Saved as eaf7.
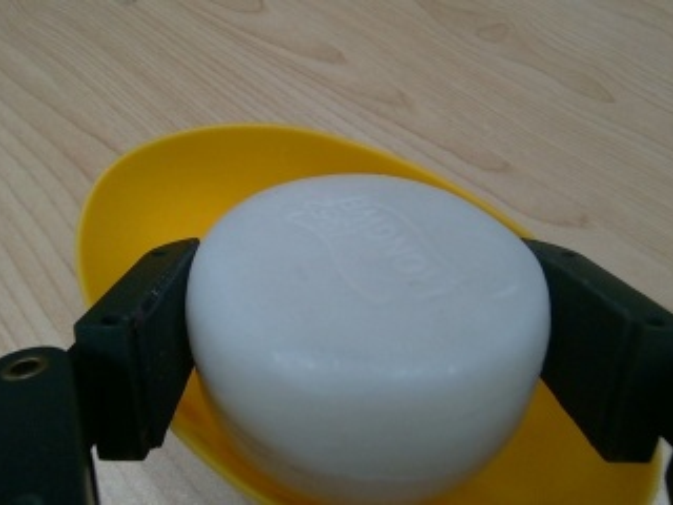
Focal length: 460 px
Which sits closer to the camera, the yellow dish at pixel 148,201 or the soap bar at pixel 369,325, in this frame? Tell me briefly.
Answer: The soap bar, it seems.
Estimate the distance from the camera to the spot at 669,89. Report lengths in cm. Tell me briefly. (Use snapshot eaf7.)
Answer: About 19.2 cm.
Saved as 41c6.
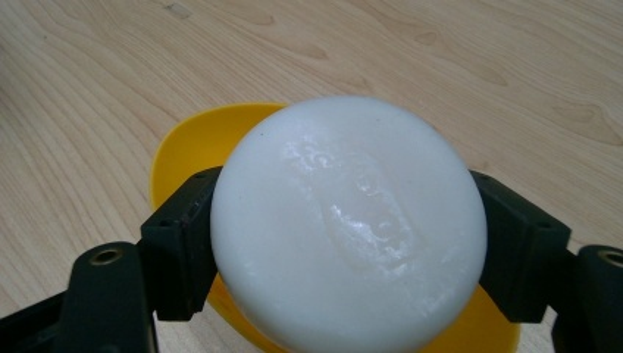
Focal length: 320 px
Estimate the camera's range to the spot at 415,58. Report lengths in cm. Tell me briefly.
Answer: About 20.4 cm from the camera.
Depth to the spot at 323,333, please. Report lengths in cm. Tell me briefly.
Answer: 6.1 cm or so.
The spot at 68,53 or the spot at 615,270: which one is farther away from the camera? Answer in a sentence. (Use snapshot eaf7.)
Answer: The spot at 68,53, it's more distant.
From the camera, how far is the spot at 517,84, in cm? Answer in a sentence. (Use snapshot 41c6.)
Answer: It's 19.2 cm away.
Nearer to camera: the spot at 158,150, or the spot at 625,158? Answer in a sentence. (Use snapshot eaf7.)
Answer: The closer one is the spot at 158,150.
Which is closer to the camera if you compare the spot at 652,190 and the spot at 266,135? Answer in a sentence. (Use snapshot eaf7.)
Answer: It looks like the spot at 266,135 is nearer.
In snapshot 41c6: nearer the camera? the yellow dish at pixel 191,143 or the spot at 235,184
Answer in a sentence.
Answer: Pretty sure it's the spot at 235,184.
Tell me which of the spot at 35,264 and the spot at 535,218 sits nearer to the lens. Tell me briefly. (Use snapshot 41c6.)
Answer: the spot at 535,218
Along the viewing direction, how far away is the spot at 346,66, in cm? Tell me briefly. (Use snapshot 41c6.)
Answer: Roughly 20.2 cm from the viewpoint.
